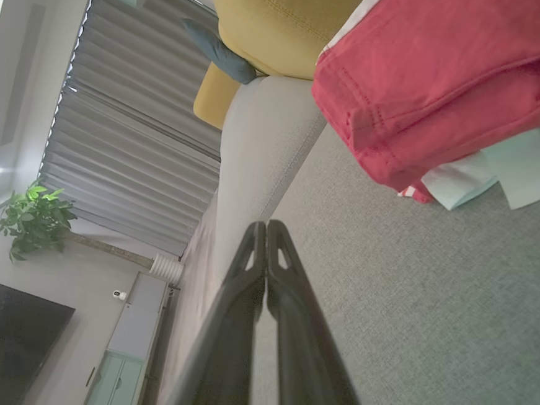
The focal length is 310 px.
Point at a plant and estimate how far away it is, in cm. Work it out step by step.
Location: (38, 214)
Endpoints: (28, 188), (43, 248)
Size in pixels = √((43 − 28)² + (248 − 188)²) = 62 px
Physical size ≈ 65.2 cm
Distance = focal length × physical size / size in pixels = 310 × 65.2 / 62 = 326.0 cm
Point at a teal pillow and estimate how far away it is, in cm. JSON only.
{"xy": [228, 61], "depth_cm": 173.7}
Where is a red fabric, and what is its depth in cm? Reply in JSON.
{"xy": [495, 41], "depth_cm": 12.5}
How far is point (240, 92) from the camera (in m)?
2.30
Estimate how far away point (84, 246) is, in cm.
359.8
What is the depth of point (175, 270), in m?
3.62
